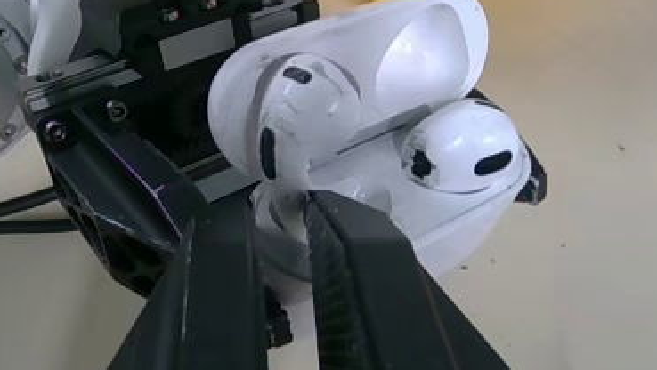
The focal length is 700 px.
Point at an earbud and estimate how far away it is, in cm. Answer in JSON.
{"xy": [462, 152], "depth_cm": 12.0}
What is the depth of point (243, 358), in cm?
6.3
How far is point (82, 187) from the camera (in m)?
0.146
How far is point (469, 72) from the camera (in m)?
0.125
